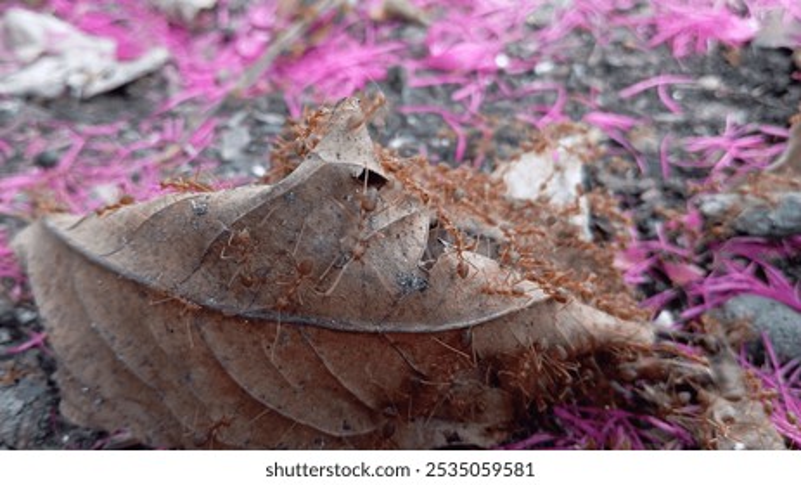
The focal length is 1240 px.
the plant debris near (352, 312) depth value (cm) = 17.3
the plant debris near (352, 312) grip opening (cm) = 5.0
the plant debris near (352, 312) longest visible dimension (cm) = 10.0
